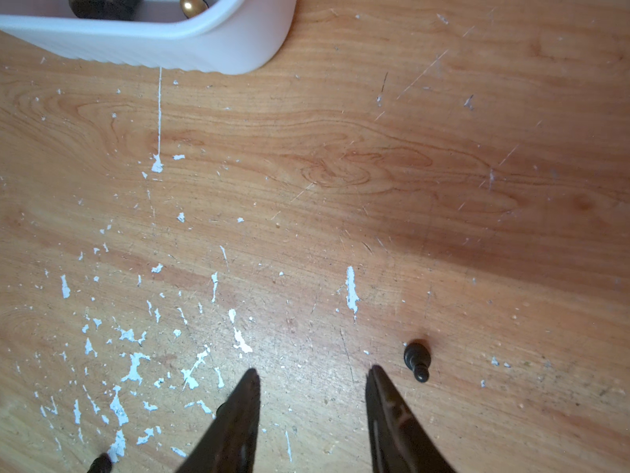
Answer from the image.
Q1. How much farther off is pixel x=131, y=423 than pixel x=364, y=449 in cm?
A1. The gap is 4.7 centimetres.

Q2. Guess how far pixel x=305, y=437 is from the lens. Give it in cm.
A2. 19.0 centimetres, roughly.

Q3. Q: distance between pixel x=148, y=373 and pixel x=305, y=437 in cm?
A3. My estimate is 13.7 centimetres.

Q4. Estimate the camera's range to pixel x=610, y=384. Give it in cm.
A4. That's 14.6 centimetres.

Q5. Distance, pixel x=364, y=449 to pixel x=344, y=197 in cm?
A5. About 15.8 centimetres, straight-line.

Q6. Which of these two is further from the camera: pixel x=148, y=373, pixel x=344, y=197?
A6. Pixel x=148, y=373 sits farther back.

Q7. Give me the range from the camera to pixel x=25, y=339. Give it in cm.
A7. The camera is 25.3 centimetres from pixel x=25, y=339.

Q8. what is distance between pixel x=131, y=423 and pixel x=610, y=384
Give it in cm.
A8. Estimated: 33.4 centimetres.

